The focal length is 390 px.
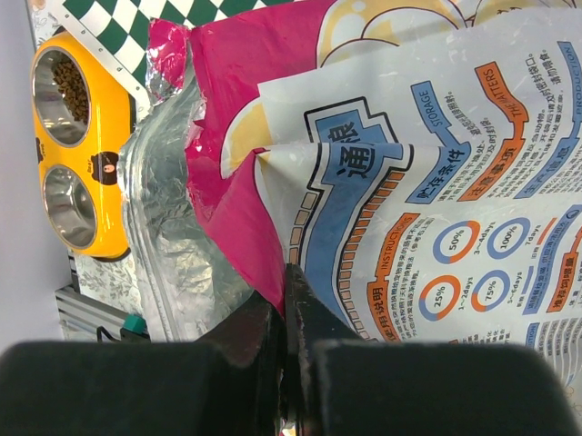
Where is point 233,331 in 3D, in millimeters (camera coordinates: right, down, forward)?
(-12, 24, 83)

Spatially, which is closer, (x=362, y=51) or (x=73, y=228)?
(x=362, y=51)

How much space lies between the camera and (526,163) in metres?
0.18

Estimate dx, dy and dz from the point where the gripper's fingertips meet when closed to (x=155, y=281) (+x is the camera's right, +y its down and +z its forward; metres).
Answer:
(-0.059, 0.008, 0.027)

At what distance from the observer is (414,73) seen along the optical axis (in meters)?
0.17

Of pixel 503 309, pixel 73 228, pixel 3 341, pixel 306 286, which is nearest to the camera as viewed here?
pixel 306 286

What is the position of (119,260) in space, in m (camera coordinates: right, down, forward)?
(-0.297, 0.073, 0.673)

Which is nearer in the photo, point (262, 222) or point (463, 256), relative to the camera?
point (262, 222)

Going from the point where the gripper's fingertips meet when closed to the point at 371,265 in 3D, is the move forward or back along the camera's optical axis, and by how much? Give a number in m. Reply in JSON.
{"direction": "forward", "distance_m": 0.028}

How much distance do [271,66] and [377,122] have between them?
0.165 ft

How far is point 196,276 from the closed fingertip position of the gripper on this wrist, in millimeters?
47

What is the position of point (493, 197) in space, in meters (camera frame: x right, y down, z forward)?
(0.096, -0.010, 0.186)

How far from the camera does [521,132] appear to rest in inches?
7.00

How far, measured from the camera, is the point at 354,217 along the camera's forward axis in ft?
0.54

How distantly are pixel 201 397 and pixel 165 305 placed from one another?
157mm

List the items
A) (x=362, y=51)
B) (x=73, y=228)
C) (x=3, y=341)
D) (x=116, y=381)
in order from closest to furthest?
(x=116, y=381), (x=362, y=51), (x=73, y=228), (x=3, y=341)

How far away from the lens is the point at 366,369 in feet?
0.10

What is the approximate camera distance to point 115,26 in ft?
1.75

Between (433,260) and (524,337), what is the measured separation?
3.79 inches

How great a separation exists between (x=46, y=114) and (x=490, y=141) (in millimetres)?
649

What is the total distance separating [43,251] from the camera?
78.3 cm

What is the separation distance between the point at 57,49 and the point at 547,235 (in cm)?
62.2

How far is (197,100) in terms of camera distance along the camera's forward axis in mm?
170

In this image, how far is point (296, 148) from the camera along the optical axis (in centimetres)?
14.2

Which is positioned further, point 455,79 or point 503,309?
point 503,309

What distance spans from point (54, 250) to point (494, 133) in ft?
2.83

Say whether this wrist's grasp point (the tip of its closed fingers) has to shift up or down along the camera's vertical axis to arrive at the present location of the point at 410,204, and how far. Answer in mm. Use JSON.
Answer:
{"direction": "up", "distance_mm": 26}
